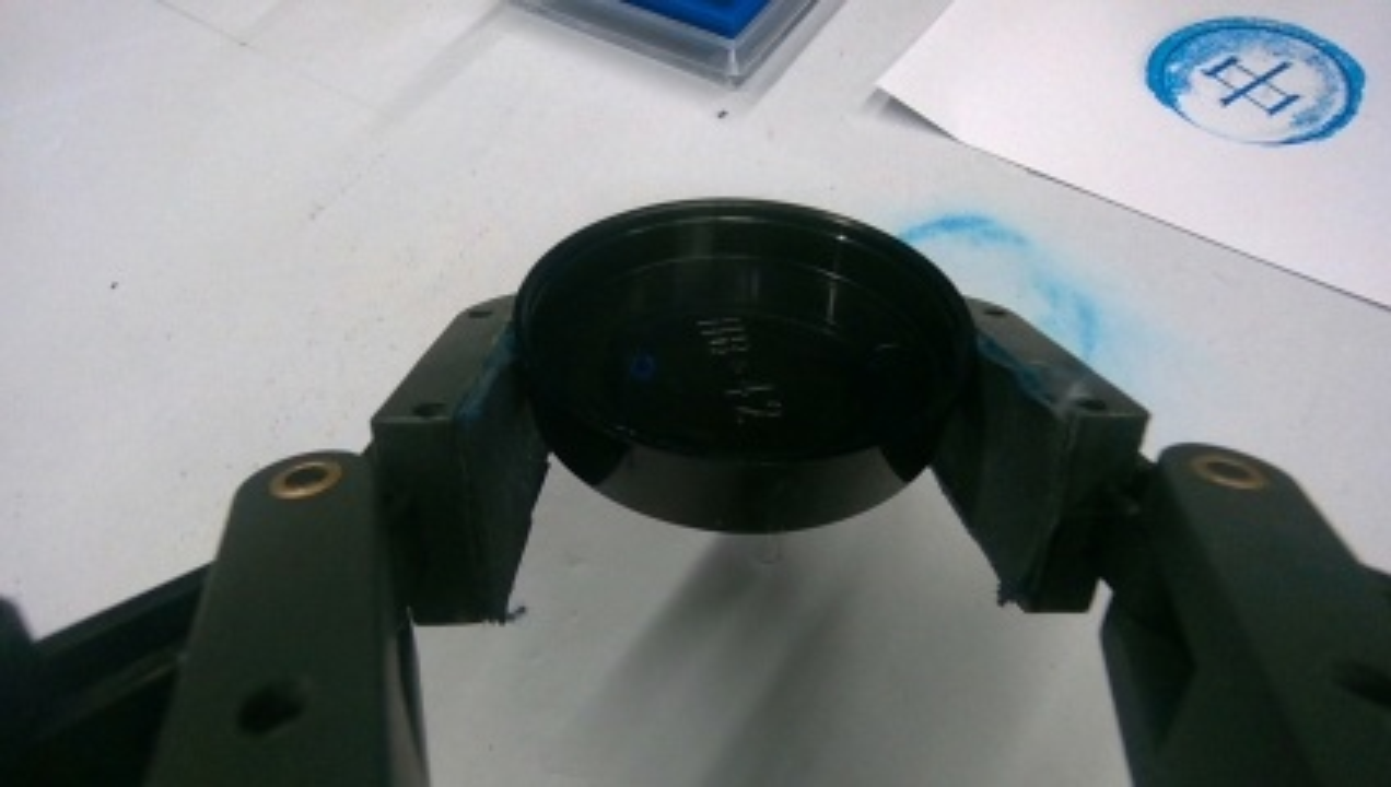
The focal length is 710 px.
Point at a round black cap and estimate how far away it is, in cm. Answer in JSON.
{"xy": [746, 372], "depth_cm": 9.3}
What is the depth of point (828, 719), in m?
0.117
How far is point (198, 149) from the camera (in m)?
0.207
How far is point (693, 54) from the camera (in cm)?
18.9
